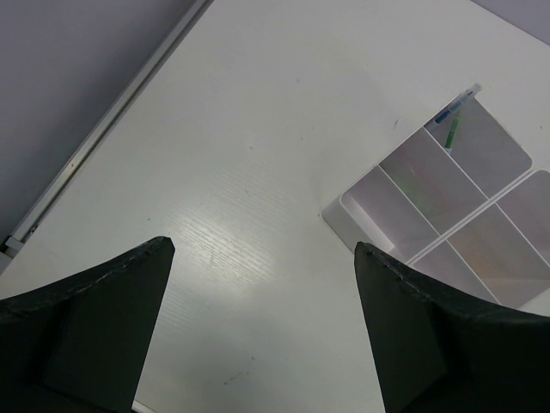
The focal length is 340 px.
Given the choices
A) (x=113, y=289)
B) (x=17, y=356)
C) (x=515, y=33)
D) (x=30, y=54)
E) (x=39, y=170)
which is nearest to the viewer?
(x=17, y=356)

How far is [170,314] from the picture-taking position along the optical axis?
0.36 m

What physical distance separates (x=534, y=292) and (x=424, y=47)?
357 millimetres

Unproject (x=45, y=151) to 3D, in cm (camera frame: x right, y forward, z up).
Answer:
(-25.7, 37.5, 6.5)

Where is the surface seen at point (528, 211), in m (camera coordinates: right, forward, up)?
(0.258, 0.339, -0.002)

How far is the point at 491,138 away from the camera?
320 millimetres

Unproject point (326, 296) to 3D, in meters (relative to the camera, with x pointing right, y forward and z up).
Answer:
(0.058, 0.385, -0.099)

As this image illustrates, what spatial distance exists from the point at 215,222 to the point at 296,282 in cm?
11.5

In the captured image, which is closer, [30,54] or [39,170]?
[30,54]

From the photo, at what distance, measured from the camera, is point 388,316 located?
0.10 meters

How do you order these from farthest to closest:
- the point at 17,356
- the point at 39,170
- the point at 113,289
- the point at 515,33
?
the point at 515,33
the point at 39,170
the point at 113,289
the point at 17,356

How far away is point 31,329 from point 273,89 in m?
0.41

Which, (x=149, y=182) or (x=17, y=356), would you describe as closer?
(x=17, y=356)

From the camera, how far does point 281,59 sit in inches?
17.55

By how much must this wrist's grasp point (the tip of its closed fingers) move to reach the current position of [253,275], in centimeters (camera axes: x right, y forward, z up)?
(-1.9, 22.9, -5.7)

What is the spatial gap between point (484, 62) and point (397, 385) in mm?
552

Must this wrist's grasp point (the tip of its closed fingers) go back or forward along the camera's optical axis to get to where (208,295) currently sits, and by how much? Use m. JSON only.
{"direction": "forward", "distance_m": 0.218}

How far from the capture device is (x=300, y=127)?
0.43 metres

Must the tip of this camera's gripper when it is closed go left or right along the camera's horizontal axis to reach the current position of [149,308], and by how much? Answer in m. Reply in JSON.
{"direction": "left", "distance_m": 0.041}

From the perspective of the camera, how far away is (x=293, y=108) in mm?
432

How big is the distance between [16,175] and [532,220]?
540 mm

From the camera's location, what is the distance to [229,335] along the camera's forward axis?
0.36 metres

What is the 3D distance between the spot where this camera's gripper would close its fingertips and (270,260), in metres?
0.24

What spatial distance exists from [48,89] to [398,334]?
391mm

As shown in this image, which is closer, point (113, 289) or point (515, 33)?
point (113, 289)

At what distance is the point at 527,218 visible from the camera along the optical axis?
345 mm

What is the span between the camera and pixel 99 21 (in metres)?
0.35
